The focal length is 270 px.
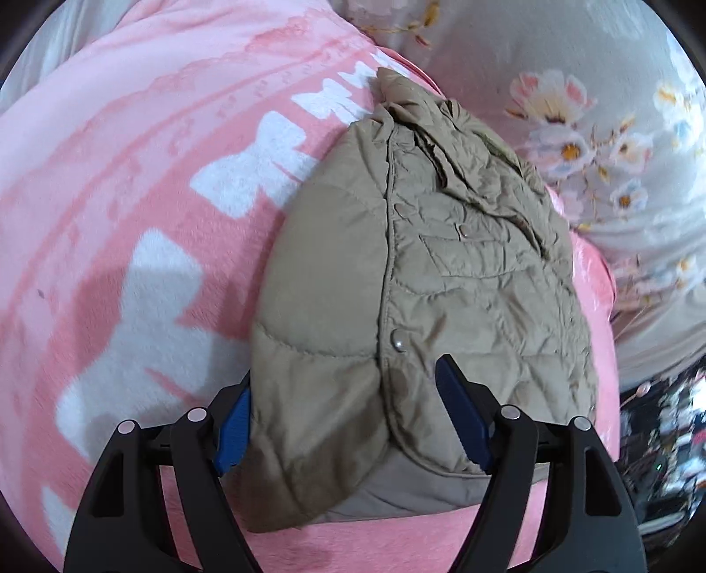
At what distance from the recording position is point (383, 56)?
1.317ft

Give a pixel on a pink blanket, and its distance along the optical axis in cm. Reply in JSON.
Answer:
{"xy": [133, 184], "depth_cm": 11.1}

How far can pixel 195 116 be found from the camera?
150 mm

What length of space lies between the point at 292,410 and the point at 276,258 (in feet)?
0.227

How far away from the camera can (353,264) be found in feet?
0.455

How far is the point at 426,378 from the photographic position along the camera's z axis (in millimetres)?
127

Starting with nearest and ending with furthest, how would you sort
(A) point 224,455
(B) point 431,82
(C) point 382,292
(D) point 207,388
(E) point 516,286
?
(A) point 224,455
(D) point 207,388
(C) point 382,292
(E) point 516,286
(B) point 431,82

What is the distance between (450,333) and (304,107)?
0.766 ft

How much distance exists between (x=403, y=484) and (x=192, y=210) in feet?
0.580

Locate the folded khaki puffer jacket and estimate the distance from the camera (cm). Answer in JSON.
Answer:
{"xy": [422, 282], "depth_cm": 15.8}

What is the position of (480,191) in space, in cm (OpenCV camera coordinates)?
(13.7, -10.3, 25.6)

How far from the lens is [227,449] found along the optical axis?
6.5 cm

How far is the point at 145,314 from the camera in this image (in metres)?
0.096

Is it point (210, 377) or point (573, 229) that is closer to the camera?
point (210, 377)

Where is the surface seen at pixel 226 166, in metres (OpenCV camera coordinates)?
(-0.080, -0.076, 0.147)

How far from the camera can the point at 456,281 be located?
176 mm

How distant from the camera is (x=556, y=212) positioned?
42.5cm

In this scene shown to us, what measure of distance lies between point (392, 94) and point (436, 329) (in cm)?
27.9

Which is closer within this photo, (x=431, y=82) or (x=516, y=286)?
(x=516, y=286)
